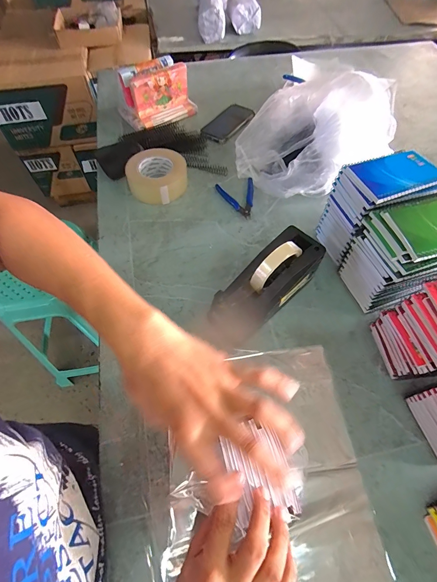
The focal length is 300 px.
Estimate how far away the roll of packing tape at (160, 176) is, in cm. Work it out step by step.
Edge pixels: (125, 175), (187, 175)
Actual span ≈ 13.8 cm
Apparent span = 187 − 125 = 62 px
Depth = focal length × actual span ÷ apparent span = 300 × 13.8 ÷ 62 = 66.8 cm
